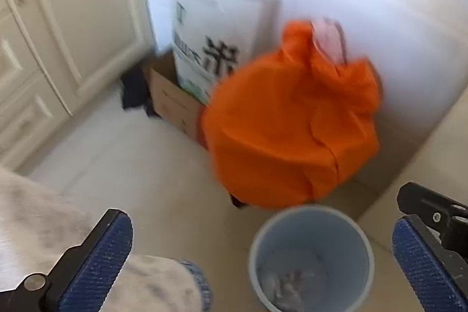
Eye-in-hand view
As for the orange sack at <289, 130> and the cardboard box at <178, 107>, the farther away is the cardboard box.
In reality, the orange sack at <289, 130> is 14 inches wide.
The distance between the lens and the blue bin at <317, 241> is 27 inches.
